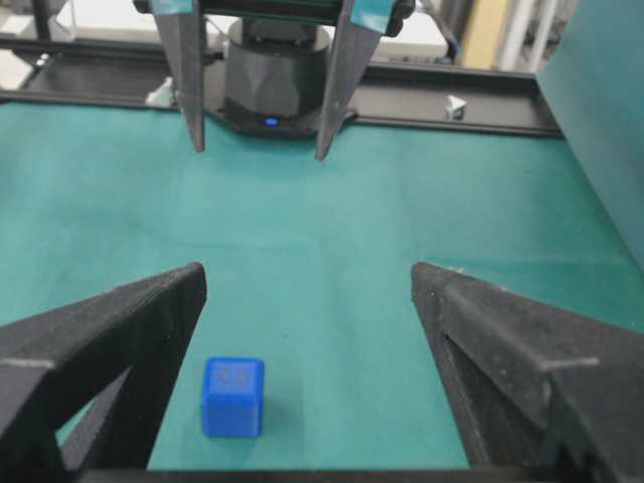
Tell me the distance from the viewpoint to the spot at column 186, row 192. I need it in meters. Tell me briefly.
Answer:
From the lens, the spot at column 186, row 192 is about 0.631 meters away.
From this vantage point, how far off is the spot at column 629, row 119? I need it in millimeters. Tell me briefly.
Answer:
The depth of the spot at column 629, row 119 is 657 millimeters.
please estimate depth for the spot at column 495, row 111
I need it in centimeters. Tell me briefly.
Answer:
Along the camera's viewing axis, the spot at column 495, row 111 is 82.3 centimeters out.
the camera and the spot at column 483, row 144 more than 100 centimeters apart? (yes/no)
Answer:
No.
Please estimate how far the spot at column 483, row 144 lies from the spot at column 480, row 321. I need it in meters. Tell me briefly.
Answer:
The spot at column 483, row 144 and the spot at column 480, row 321 are 0.693 meters apart.
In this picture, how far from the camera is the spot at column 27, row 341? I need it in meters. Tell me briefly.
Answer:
The range from the camera to the spot at column 27, row 341 is 0.096 meters.
